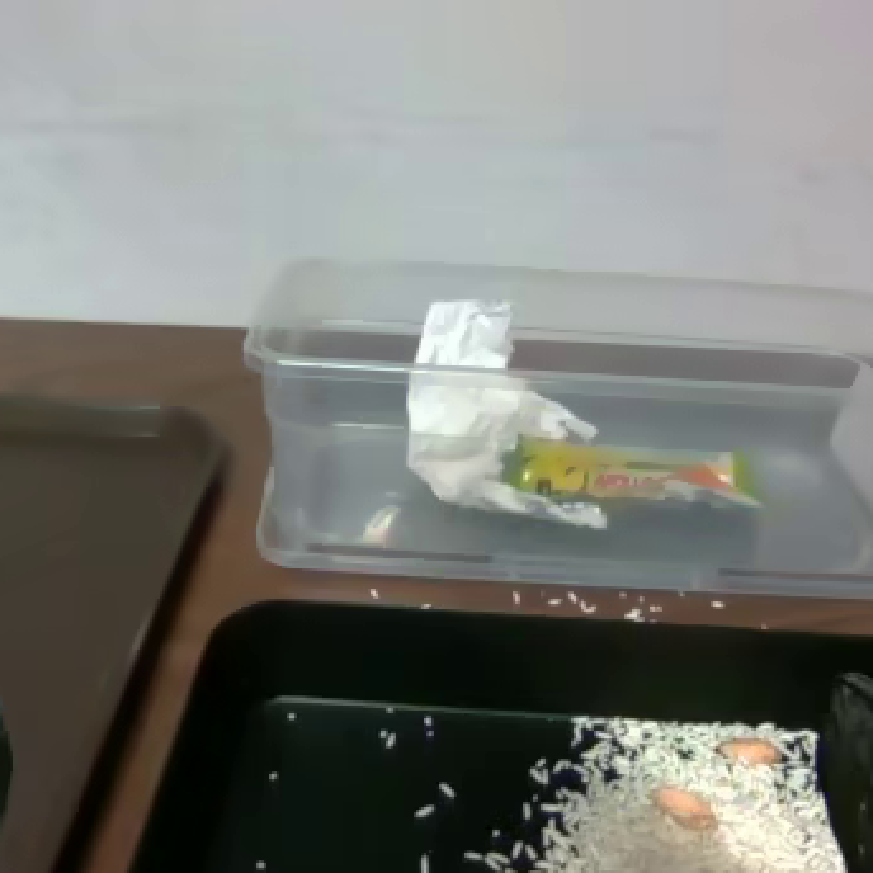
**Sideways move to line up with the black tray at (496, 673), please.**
right: 3.6 centimeters

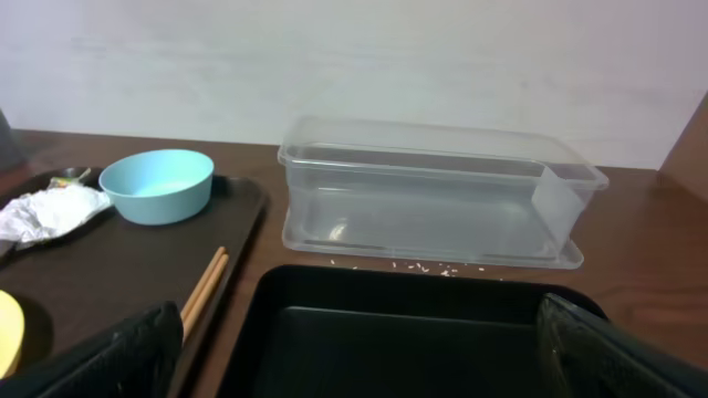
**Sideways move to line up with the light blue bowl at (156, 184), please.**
left: 24.1 centimeters

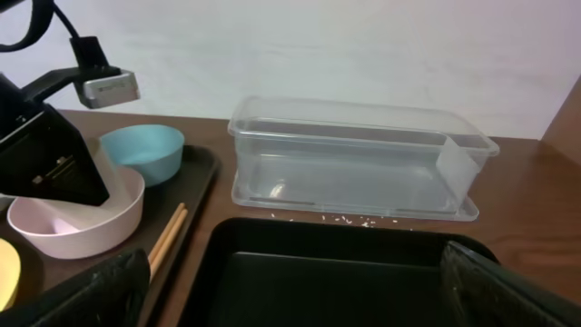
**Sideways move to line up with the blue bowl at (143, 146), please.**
left: 22.3 centimeters

